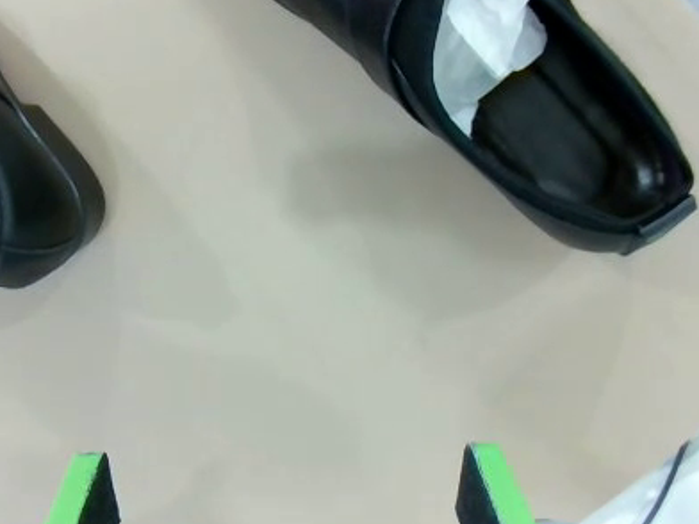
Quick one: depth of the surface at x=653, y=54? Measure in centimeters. Its depth is about 27.8cm.
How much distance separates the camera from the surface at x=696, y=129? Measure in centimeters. It's 28.5cm away.
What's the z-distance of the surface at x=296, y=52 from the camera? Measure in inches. Around 11.6in.
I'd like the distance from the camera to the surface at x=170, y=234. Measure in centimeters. The depth is 32.3cm.
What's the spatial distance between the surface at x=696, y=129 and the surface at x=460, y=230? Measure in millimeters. About 131mm.
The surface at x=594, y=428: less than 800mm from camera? Yes.
